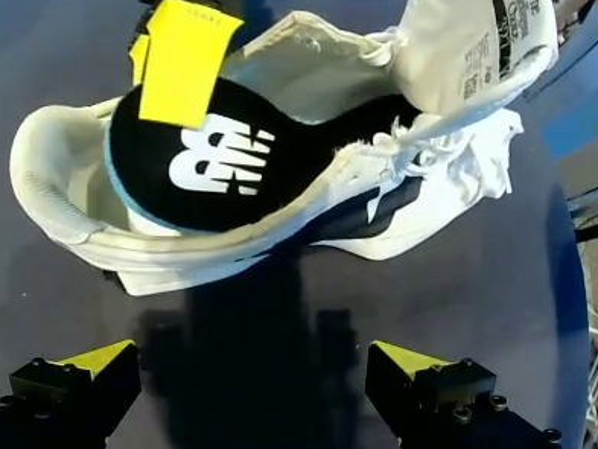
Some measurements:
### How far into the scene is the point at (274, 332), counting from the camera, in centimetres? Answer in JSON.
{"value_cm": 18.6}

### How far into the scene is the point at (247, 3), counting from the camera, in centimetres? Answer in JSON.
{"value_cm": 24.3}

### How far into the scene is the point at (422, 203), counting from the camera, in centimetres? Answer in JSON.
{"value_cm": 16.8}

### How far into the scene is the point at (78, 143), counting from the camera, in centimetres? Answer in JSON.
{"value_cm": 10.2}

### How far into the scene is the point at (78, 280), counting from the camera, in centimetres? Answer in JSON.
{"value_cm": 17.0}

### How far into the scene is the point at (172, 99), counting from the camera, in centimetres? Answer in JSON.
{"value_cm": 8.7}

